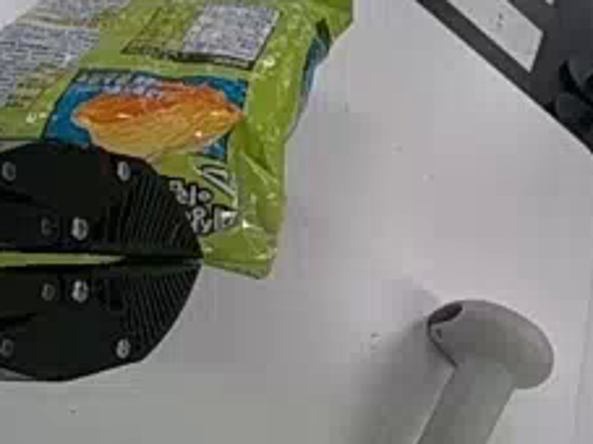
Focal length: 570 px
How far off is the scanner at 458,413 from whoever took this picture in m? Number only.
0.30

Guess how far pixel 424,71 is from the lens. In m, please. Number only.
0.53

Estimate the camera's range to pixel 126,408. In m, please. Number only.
0.28

